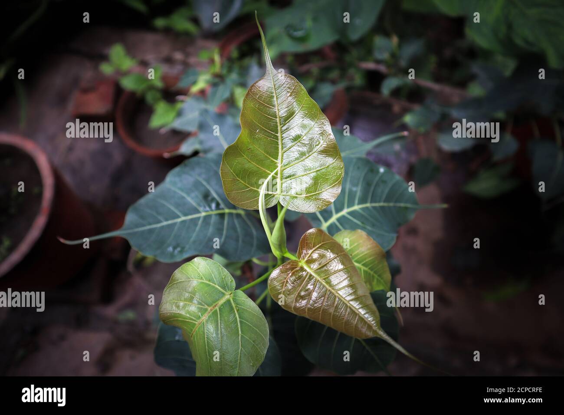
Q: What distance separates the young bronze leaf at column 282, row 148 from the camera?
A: 35.5 cm
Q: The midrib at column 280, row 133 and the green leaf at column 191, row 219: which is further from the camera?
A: the green leaf
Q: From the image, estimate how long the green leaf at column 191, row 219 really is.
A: 20.0 cm
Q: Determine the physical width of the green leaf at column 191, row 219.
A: 10.1 cm
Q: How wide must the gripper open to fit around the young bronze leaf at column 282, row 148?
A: 9.0 cm
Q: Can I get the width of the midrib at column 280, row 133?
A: 0.2 cm
